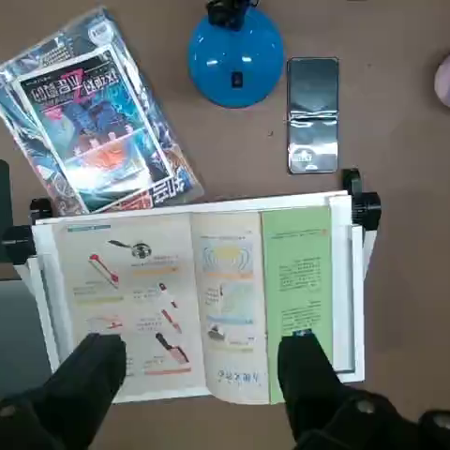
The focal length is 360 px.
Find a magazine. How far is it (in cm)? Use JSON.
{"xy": [92, 113], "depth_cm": 51.7}
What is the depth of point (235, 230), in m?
0.42
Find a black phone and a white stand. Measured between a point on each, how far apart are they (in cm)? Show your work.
Black phone: pixel (311, 113), depth ≈ 53.9 cm
White stand: pixel (359, 281), depth ≈ 46.1 cm
Gap in the image plane ≈ 24.3 cm
Depth gap = 53.9 − 46.1 = 7.8 cm
Distance = √(gap in the image plane² + depth gap²) = √(24.3² + 7.8²) = 25.5 cm
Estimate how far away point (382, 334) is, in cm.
61.3
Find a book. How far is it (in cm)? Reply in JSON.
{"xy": [204, 291], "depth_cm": 44.7}
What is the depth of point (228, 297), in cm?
43.1
